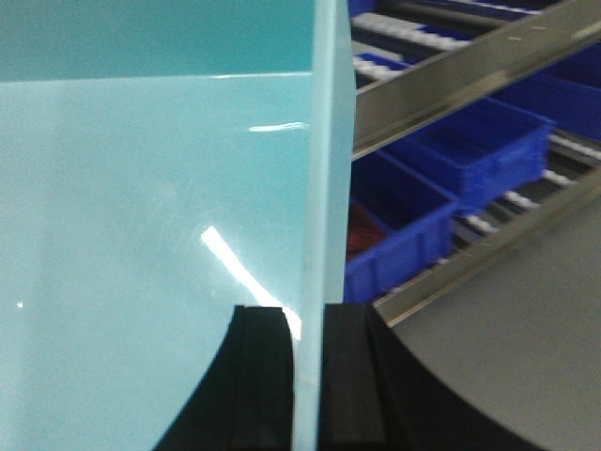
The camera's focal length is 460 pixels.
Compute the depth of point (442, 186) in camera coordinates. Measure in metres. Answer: It's about 1.26 metres away.
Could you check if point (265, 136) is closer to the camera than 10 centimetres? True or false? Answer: False.
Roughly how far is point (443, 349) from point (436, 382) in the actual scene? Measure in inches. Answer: Close to 50 inches.
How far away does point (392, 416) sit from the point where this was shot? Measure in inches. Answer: About 3 inches.
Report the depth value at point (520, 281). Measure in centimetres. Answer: 143 centimetres, roughly.
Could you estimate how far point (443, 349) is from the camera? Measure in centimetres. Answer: It's roughly 126 centimetres from the lens.
